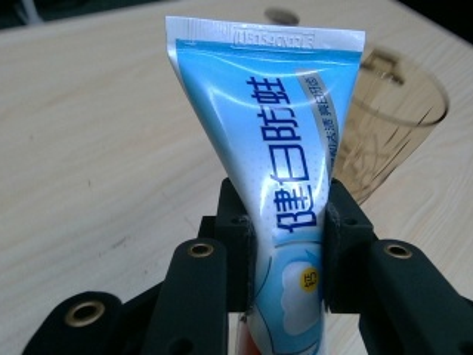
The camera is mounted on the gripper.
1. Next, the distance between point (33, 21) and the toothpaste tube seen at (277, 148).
Close to 1676 millimeters.
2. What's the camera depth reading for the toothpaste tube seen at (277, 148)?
Around 85 millimeters.
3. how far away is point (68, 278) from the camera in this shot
Point (68, 278) sits about 190 millimeters away.
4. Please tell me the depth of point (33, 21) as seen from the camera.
Around 1372 millimeters.
